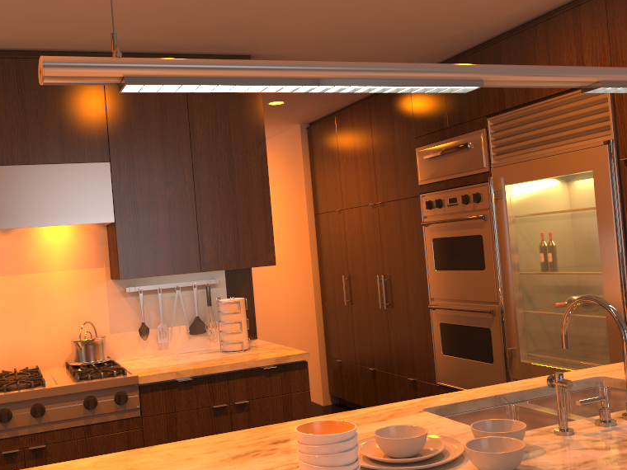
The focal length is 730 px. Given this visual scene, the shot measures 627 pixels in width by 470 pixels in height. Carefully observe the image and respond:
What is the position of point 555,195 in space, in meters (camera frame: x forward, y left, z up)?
(3.90, -1.27, 0.21)

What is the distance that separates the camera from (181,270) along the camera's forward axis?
155 inches

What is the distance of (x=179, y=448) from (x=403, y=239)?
3420 millimetres

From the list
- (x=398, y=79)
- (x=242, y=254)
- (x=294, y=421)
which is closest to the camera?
(x=398, y=79)

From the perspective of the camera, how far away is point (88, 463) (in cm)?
201

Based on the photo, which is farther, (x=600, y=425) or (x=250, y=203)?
(x=250, y=203)

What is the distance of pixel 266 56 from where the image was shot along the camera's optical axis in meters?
4.26

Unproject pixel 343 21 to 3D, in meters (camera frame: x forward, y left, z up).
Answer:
(3.72, -0.15, 1.09)

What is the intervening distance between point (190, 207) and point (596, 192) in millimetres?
2081

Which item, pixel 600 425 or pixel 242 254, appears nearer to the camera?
pixel 600 425

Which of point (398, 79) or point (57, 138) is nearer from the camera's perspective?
point (398, 79)

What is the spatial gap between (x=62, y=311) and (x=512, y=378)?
260cm

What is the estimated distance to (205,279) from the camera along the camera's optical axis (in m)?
4.30

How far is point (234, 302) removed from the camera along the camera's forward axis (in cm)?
402

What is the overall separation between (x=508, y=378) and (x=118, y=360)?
2269 mm

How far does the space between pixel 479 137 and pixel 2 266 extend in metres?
2.82

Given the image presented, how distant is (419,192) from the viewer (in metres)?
5.09

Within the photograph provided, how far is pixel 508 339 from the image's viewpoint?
429 centimetres

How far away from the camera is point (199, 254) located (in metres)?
3.98

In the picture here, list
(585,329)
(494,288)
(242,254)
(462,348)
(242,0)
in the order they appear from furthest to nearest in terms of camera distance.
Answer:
(462,348)
(494,288)
(242,254)
(585,329)
(242,0)

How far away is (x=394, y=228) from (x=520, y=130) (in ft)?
4.97

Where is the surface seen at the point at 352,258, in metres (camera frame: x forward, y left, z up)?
(6.07, -0.32, -0.19)

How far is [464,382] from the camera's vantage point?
4741 mm
